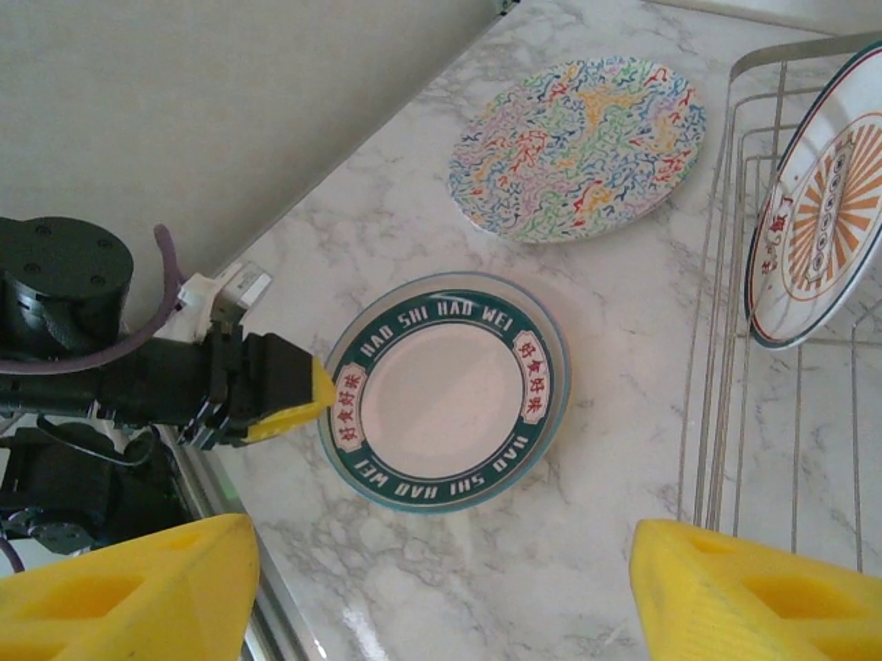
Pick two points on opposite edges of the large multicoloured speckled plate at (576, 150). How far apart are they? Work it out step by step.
Physical size ~ 24.7 cm
Edges: (457, 201), (697, 100)
Apparent size = sqrt((697 - 457)**2 + (201 - 100)**2) = 260 px
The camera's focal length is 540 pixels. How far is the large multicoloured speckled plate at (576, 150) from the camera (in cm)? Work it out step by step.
Distance = focal length * physical size / apparent size = 540 * 24.7 / 260 = 51.3 cm
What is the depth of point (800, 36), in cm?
52.2
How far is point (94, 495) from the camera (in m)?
0.42
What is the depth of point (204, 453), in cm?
54.3
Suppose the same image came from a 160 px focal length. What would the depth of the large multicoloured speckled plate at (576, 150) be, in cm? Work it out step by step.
Distance = focal length * physical size / apparent size = 160 * 24.7 / 260 = 15.2 cm
